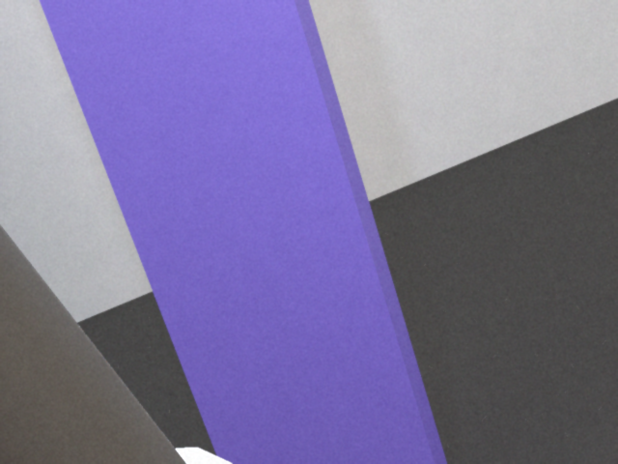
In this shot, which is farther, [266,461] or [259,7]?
[266,461]

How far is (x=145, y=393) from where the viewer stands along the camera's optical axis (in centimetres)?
223.3

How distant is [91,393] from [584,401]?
1.590 metres

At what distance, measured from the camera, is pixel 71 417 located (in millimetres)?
314

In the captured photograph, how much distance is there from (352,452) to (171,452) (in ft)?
3.736

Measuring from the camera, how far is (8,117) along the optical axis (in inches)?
95.10

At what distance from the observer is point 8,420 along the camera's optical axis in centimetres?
30.7

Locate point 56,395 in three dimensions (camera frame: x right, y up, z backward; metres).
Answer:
(-0.063, -0.041, -0.311)

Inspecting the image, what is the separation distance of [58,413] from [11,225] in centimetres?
223.9

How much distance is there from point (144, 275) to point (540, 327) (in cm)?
92.3

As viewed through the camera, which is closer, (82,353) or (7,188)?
(82,353)

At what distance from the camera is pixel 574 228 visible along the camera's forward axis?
232.3 cm

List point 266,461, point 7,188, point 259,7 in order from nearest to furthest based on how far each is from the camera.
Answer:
point 259,7, point 266,461, point 7,188

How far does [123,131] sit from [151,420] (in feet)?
3.315

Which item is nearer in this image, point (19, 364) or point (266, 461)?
point (19, 364)

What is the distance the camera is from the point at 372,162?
2691 mm

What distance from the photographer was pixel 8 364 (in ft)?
0.994

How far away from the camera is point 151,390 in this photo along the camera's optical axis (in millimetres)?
2240

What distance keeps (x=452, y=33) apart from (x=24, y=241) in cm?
100.1

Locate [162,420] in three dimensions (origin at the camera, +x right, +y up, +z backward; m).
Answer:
(-0.252, -0.325, -2.130)

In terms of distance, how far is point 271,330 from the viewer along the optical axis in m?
1.403

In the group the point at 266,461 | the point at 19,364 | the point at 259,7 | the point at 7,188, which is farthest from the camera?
the point at 7,188

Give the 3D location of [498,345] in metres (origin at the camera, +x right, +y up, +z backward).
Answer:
(0.312, -0.187, -2.033)
